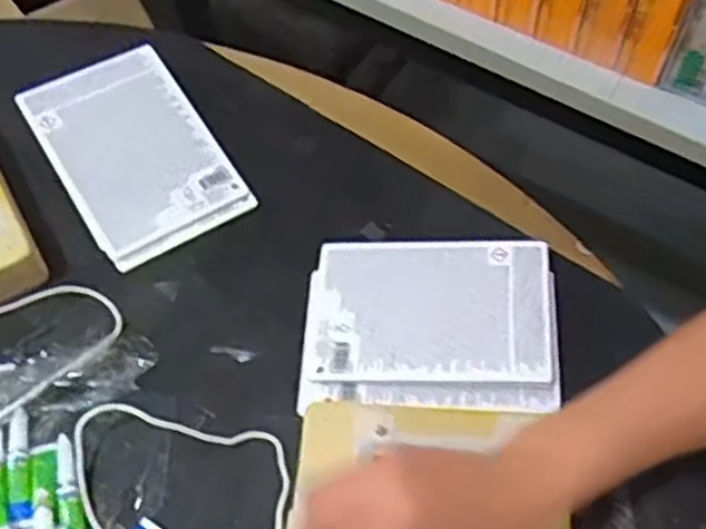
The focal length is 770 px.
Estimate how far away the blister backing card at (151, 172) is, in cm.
61.3
